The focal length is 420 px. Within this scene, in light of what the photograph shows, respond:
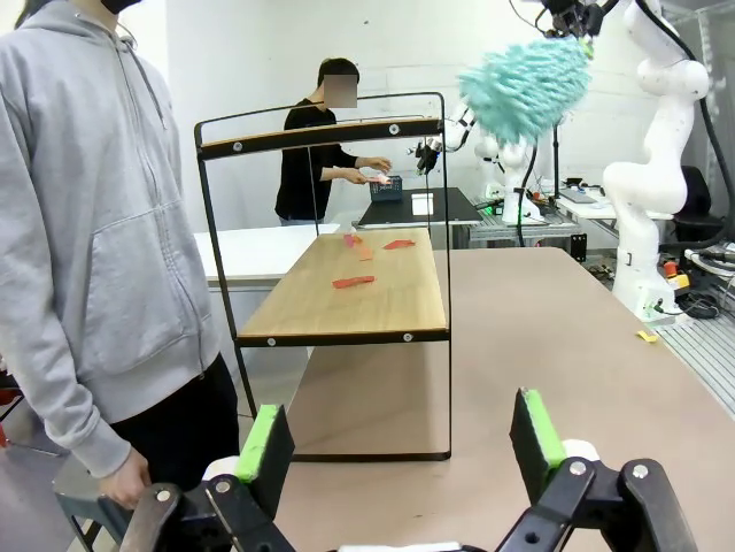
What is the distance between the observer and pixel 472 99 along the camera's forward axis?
1.237ft

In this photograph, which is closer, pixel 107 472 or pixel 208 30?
pixel 107 472

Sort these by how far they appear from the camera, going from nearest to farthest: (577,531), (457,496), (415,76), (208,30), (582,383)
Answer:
1. (577,531)
2. (457,496)
3. (582,383)
4. (208,30)
5. (415,76)

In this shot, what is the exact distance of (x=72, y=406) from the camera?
1.112 feet

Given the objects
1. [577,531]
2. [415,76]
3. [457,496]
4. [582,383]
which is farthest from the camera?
[415,76]

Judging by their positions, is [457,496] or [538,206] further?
[538,206]

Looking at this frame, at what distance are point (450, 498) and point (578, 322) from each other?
0.454 metres

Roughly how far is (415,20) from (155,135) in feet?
11.291

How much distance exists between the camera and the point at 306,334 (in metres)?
0.376

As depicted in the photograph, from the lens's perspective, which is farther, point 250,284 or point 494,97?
point 250,284

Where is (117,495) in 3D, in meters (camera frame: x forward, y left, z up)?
(0.379, 0.291, -0.247)

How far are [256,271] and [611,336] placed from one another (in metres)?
0.867

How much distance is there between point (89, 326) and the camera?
0.388 metres

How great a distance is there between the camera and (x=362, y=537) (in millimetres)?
326

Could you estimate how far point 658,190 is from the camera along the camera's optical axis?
78.6 centimetres

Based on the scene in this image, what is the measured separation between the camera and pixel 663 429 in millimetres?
392

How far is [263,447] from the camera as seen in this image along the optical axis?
0.113m

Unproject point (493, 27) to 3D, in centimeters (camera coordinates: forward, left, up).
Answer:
(307.8, -110.4, 224.3)

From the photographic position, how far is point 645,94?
311.4 centimetres

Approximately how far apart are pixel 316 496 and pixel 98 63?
0.542 metres

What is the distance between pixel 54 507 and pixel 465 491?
173.8 centimetres

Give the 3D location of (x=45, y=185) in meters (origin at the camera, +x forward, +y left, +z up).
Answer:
(0.323, 0.325, 0.097)

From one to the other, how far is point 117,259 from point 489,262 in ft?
2.775
